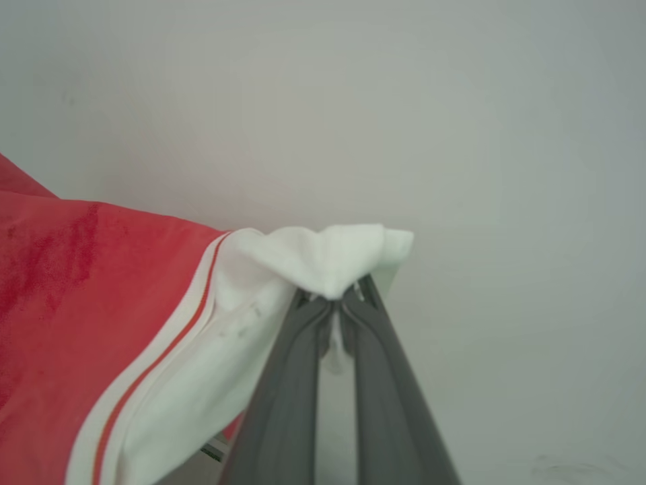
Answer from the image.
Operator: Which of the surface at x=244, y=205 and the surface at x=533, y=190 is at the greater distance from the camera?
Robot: surface at x=244, y=205
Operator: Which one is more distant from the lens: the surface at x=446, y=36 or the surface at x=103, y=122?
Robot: surface at x=103, y=122
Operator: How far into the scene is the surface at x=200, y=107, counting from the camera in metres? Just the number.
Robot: 0.320
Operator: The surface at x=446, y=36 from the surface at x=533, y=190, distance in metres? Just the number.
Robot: 0.141
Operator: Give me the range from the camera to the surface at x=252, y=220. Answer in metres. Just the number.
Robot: 0.362
